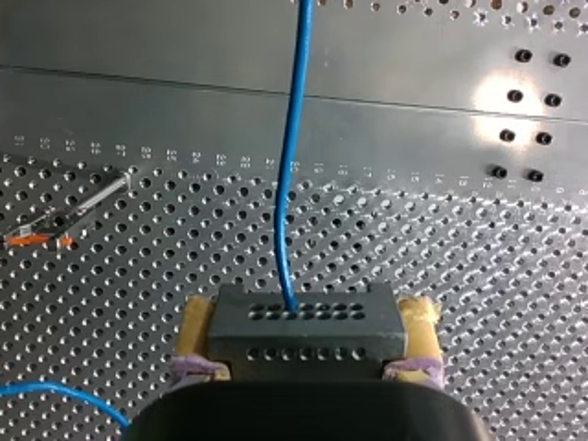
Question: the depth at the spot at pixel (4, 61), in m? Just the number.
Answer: 0.430

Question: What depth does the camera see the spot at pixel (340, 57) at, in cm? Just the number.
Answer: 42.8

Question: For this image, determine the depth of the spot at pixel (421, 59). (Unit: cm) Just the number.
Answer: 42.8

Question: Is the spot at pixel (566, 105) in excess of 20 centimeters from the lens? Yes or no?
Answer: yes

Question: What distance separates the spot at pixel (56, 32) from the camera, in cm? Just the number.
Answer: 42.4

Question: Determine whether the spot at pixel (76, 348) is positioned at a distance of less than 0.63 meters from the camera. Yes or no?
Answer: yes

